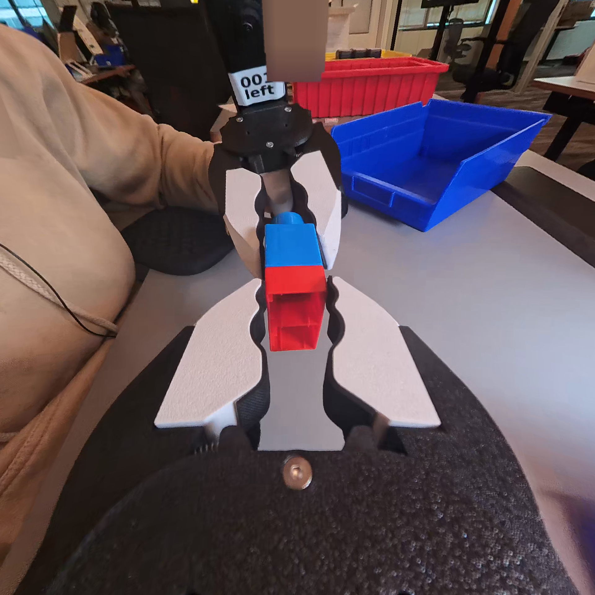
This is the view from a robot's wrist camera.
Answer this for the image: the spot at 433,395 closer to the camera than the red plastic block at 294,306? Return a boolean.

True

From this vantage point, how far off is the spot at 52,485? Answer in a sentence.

The depth is 17.6 centimeters.

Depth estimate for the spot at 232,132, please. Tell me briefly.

Depth: 19.7 centimeters.

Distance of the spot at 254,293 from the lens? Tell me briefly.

Around 11.3 centimeters.

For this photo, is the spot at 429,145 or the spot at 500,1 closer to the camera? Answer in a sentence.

It's the spot at 429,145.

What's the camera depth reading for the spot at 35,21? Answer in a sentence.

That's 379.2 centimeters.

